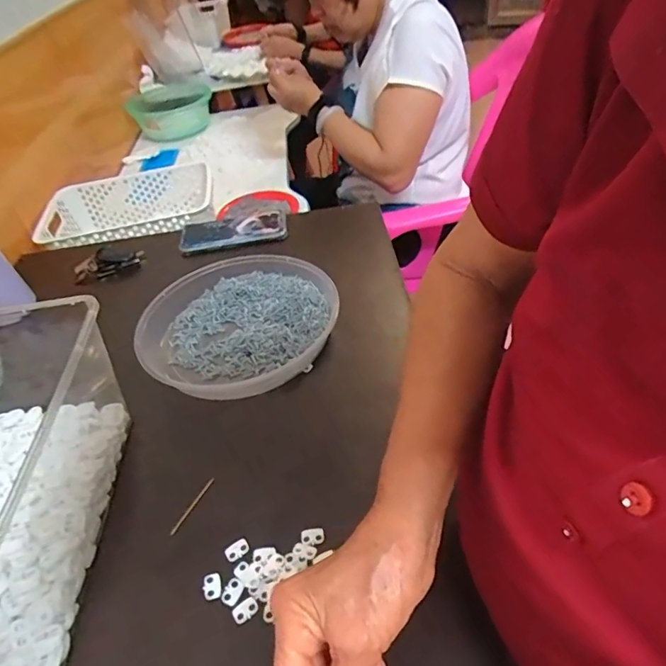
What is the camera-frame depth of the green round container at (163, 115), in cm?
142.1
